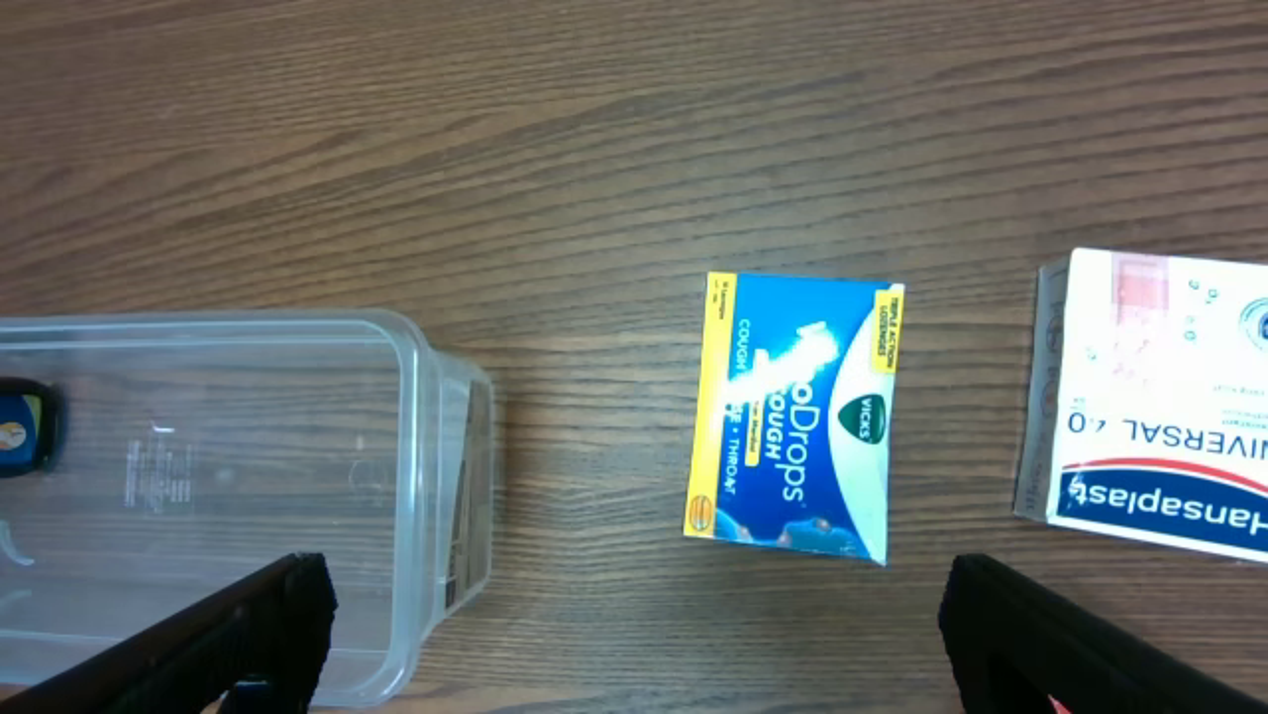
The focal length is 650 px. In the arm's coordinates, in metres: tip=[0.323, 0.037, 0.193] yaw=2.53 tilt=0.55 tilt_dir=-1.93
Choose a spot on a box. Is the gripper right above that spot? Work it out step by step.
Box: pixel (799, 356)
Where the gripper would land: (693, 481)
Error right in the image ≈ 0.043 m
Error up in the image ≈ 0.051 m
Image right, in the arm's axes = (cos(yaw), sin(yaw)) = (cos(2.53), sin(2.53)) = (-0.819, 0.574)
Image up, in the arm's axes = (-sin(yaw), cos(yaw)) = (-0.574, -0.819)
Move = error right × image right + error up × image up = 0.043 × (-0.819, 0.574) + 0.051 × (-0.574, -0.819) = (-0.064, -0.017) m
New position = tip + move = (0.323, 0.037) + (-0.064, -0.017) = (0.259, 0.020) m
Distance to move = √((-0.064)² + (-0.017)²) = 0.066 m
Lined up (within 0.02 m)? 0.066 ≥ 0.02, so no
